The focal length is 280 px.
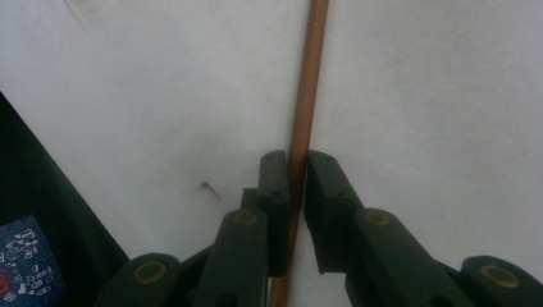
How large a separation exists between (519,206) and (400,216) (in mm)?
47

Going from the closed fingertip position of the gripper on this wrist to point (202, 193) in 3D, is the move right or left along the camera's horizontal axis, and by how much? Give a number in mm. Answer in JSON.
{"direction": "left", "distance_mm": 36}

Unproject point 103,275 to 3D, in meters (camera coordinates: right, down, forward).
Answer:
(-0.107, 0.078, 0.175)

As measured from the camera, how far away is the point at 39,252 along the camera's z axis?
0.497 ft

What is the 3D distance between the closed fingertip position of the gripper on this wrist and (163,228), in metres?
0.058

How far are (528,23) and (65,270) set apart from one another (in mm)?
250

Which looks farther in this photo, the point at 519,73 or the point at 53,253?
the point at 53,253

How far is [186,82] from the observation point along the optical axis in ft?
0.350

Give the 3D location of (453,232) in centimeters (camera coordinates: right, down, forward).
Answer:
(7.4, 3.2, 11.1)

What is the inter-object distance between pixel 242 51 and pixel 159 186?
6.2cm

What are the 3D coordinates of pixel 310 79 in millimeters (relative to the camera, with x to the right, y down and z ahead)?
(15, -27, 104)

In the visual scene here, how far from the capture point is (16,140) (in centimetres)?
14.8

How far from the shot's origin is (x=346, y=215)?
69mm

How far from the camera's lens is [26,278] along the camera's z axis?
5.83 inches

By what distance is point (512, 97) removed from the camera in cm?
10.5

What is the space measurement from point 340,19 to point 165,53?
0.219 feet

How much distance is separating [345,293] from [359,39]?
102 millimetres

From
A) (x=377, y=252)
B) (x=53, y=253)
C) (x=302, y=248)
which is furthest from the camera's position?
(x=53, y=253)

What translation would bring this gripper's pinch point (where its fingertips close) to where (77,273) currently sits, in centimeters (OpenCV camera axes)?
(-12.5, 6.5, 5.3)

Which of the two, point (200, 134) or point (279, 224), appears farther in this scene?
point (200, 134)

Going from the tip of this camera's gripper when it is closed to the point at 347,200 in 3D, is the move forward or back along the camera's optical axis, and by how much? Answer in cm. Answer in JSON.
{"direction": "back", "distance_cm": 4.3}

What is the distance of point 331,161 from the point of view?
89 mm

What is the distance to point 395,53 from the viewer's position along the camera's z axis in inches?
4.10

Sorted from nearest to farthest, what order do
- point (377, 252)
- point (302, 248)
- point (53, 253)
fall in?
1. point (377, 252)
2. point (302, 248)
3. point (53, 253)

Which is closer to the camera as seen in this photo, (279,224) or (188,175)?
(279,224)

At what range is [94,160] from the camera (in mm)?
110
